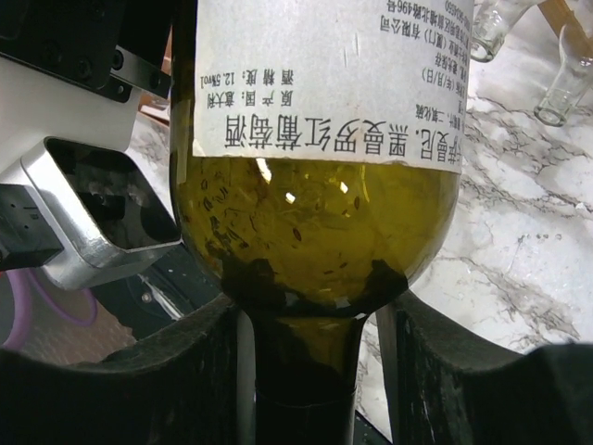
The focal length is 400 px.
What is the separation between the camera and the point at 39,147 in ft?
0.394

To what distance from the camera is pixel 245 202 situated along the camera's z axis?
0.273 feet

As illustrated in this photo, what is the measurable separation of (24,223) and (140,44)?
0.067m

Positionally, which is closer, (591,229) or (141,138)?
(591,229)

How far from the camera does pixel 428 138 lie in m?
0.083

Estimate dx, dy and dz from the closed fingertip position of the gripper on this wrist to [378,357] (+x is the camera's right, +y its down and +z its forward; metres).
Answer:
(0.077, 0.123, 0.270)

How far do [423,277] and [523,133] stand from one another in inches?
7.18

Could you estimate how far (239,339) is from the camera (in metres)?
0.104

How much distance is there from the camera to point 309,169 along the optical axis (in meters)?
0.078

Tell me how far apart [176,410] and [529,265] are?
0.406 metres

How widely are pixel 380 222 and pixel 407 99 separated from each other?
25 millimetres

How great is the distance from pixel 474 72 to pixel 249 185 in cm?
41.5

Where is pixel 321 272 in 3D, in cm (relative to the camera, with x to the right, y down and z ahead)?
(0.5, 1.0, 8.5)

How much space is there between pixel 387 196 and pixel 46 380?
6.2 centimetres

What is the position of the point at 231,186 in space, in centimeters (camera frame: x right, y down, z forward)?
(-1.3, -0.7, 8.3)

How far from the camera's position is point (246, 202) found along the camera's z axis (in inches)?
3.27

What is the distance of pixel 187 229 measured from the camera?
9.7cm

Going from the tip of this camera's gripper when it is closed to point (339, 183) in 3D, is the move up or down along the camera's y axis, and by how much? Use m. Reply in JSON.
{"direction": "up", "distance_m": 0.027}

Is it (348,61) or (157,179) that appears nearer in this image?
(348,61)

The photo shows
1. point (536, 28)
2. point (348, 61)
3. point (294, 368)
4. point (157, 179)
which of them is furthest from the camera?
point (157, 179)

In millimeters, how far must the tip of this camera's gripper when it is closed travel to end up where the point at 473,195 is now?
313

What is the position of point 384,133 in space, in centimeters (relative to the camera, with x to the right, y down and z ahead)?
(1.8, -1.8, 7.8)

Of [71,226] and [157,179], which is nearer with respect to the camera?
[71,226]

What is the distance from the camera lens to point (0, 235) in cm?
10.7

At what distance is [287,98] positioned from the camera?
0.076 metres

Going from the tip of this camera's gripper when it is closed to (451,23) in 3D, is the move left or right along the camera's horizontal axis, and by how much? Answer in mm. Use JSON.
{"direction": "right", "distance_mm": 23}

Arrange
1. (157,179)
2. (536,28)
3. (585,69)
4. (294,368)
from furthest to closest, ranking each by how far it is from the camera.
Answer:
(157,179)
(536,28)
(585,69)
(294,368)
